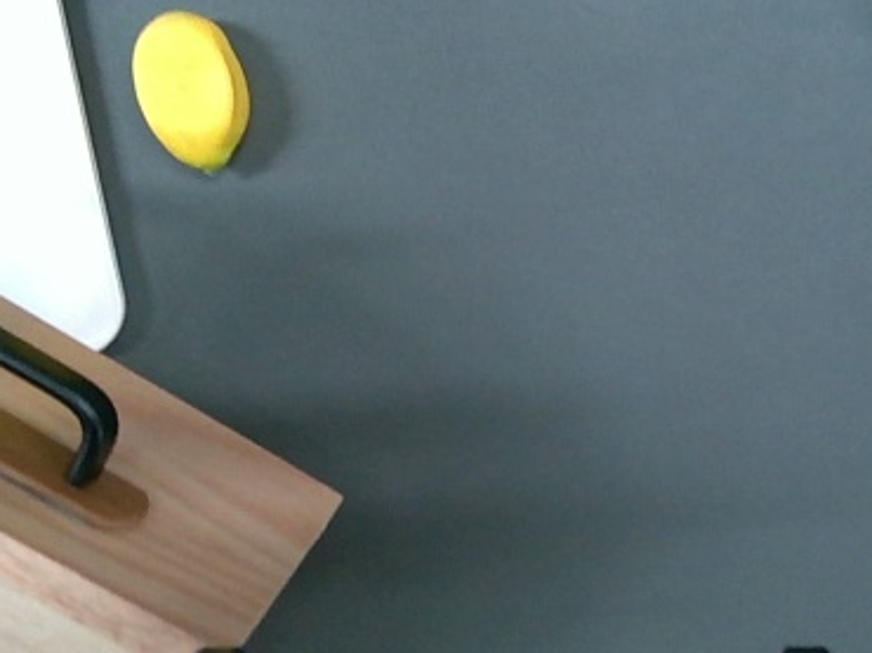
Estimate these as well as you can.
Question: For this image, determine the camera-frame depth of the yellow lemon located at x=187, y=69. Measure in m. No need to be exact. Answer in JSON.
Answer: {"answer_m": 0.49}

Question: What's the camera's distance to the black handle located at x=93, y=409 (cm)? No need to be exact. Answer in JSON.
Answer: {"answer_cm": 29}

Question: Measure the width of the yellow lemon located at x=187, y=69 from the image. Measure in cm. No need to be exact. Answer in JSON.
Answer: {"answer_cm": 6}

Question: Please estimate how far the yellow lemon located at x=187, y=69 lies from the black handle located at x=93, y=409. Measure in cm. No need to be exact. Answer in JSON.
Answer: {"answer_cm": 28}

